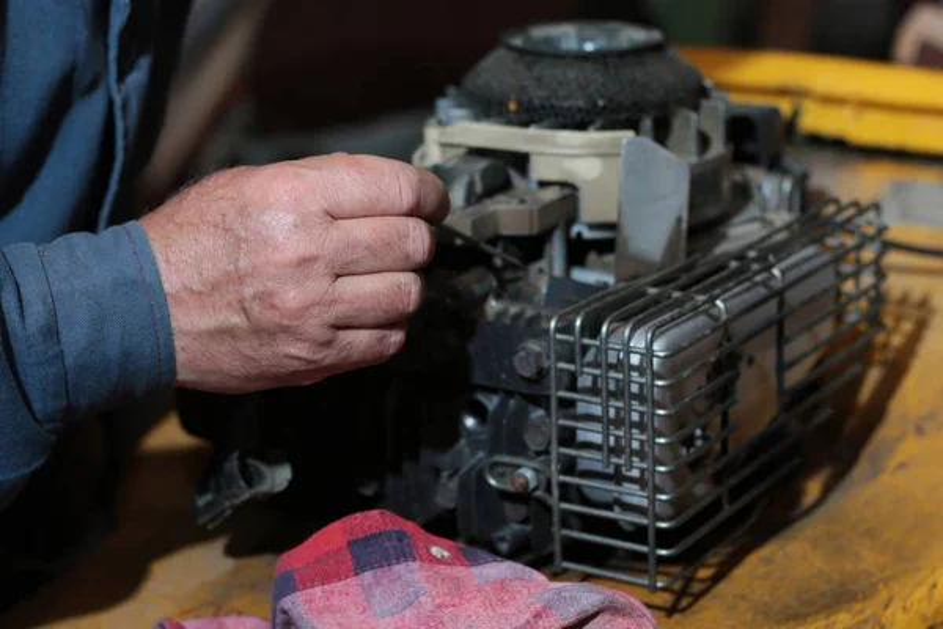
The true width of the lawn mower engine at (585,324) is 32.4 cm.
From where the picture was taken, the lawn mower engine at (585,324) is about 82.3 cm away.
A ruler laid along the engine air filter cover at (582,76) would read about 11.8 cm.
Along the camera's viewing axis, the engine air filter cover at (582,76) is 91.9 cm out.
